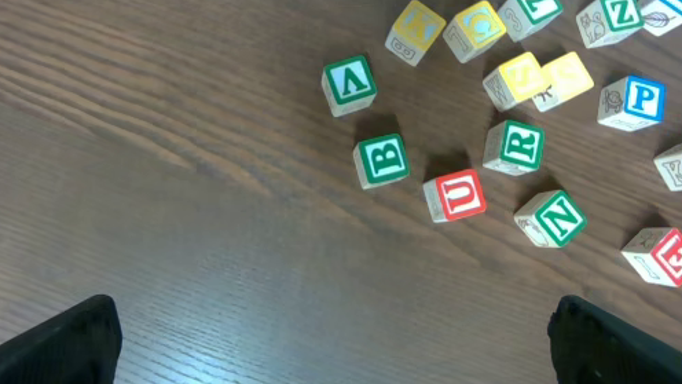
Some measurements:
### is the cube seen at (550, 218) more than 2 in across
No.

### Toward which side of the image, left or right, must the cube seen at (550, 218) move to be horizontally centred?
Left.

